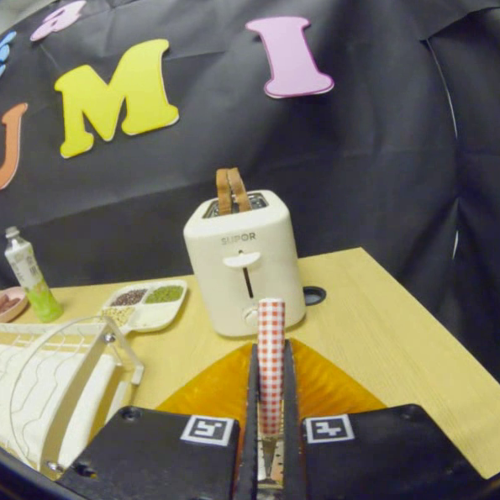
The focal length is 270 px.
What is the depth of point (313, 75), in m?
0.50
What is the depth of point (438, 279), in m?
0.70
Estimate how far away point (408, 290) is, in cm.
69.9
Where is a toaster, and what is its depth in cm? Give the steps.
Location: (241, 243)
Endpoints: (194, 274), (296, 254)
Size in pixels = √((296 - 194)² + (274 - 254)²) = 104 px
Real size ≈ 11.2 cm
Distance from the camera = focal length × real size / size in pixels = 270 × 11.2 / 104 = 29.1 cm
